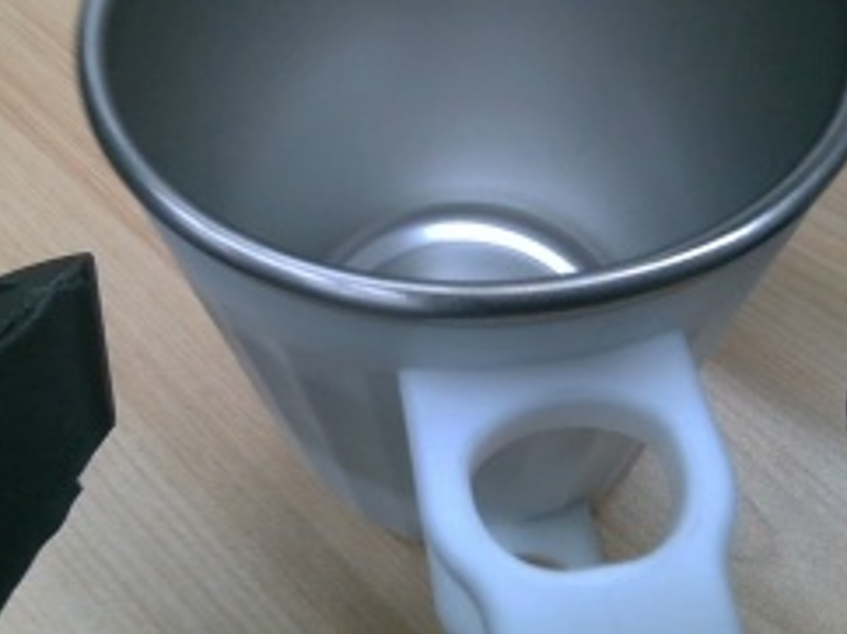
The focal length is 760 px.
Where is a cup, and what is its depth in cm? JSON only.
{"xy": [484, 26], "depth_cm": 13.1}
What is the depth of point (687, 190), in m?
0.120
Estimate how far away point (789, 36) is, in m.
0.094
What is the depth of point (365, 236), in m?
0.151
